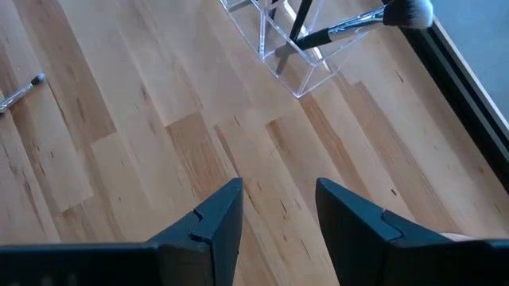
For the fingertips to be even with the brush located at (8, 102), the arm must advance 159 mm.
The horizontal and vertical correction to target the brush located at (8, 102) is 262 mm to the left and 4 mm up.
